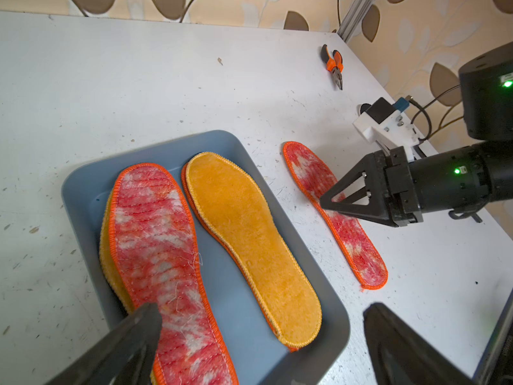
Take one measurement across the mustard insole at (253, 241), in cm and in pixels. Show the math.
True span ≈ 23.4 cm
Endpoints: (197, 155), (316, 336)
Span in the image = √((316 - 197)² + (336 - 155)²) = 217 px
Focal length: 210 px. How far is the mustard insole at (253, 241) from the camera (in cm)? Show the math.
Distance = focal length · true span / span in the image = 210 · 23.4 / 217 = 22.6 cm
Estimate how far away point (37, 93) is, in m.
0.262
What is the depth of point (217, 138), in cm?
28.0
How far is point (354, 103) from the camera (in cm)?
49.7
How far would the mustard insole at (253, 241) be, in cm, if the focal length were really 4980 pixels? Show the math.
Distance = focal length · true span / span in the image = 4980 · 23.4 / 217 = 537.0 cm
